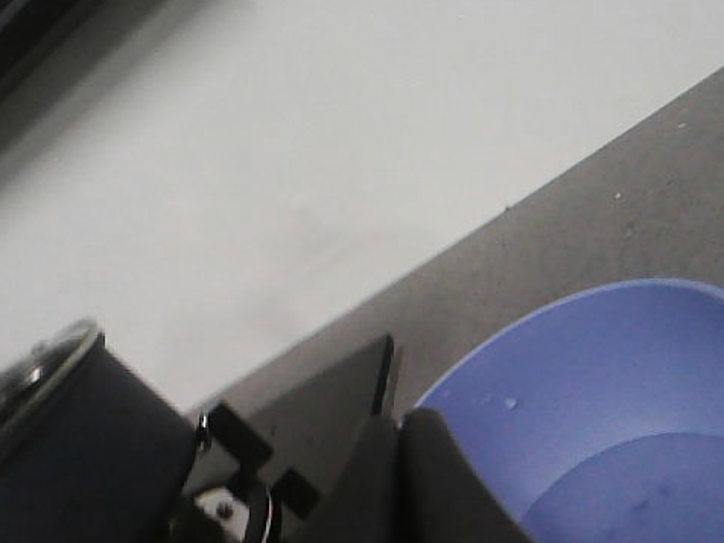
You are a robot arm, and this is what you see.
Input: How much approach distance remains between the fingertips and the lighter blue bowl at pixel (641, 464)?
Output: Looks like 12.7 cm.
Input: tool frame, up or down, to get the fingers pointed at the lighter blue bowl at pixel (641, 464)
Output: The gripper should go down.
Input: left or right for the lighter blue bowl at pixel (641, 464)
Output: Right for the lighter blue bowl at pixel (641, 464).
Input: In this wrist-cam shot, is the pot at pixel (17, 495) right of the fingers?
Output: No
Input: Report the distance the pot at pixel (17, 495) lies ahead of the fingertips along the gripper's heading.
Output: 17.5 cm more.
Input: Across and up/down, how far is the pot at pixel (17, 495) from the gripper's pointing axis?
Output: Shift 16.6 cm to the left and 13.7 cm down.
